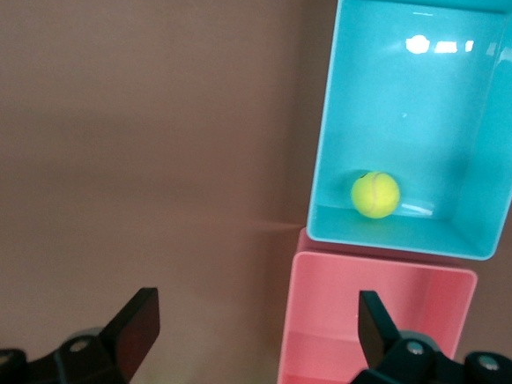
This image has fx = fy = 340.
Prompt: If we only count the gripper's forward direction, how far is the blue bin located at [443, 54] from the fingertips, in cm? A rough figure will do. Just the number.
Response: 32

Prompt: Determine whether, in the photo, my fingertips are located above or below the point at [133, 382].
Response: above

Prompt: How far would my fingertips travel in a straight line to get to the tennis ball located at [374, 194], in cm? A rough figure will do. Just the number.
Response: 33

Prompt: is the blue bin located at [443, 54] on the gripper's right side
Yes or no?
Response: yes

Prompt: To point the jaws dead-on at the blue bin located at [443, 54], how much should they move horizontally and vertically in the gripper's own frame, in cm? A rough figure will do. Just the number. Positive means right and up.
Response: [23, 19]

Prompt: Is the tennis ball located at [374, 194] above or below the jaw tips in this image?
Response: above

